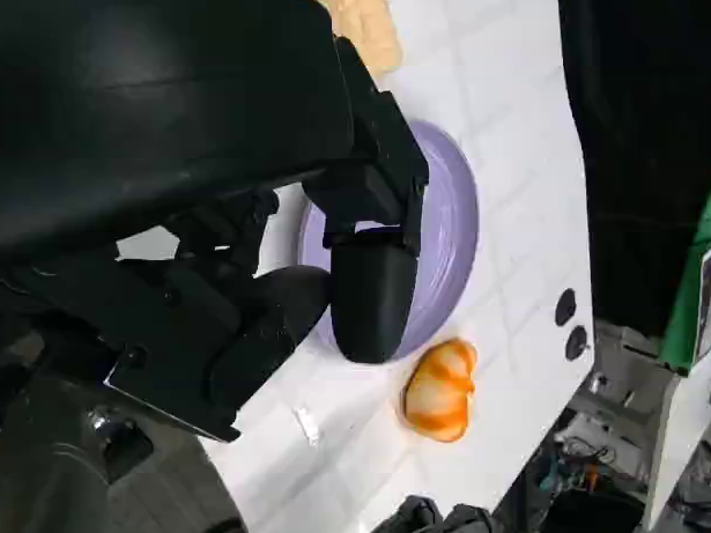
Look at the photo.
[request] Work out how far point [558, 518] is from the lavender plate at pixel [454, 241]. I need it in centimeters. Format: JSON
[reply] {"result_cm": 246.3}
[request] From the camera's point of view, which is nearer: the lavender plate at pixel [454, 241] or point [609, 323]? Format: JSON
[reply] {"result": "lavender plate at pixel [454, 241]"}
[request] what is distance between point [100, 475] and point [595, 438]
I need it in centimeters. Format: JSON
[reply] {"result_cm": 246.9}
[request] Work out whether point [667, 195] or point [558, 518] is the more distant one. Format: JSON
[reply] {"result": "point [558, 518]"}
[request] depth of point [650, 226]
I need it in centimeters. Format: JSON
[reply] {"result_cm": 84.3}
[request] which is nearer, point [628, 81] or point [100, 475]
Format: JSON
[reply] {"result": "point [100, 475]"}
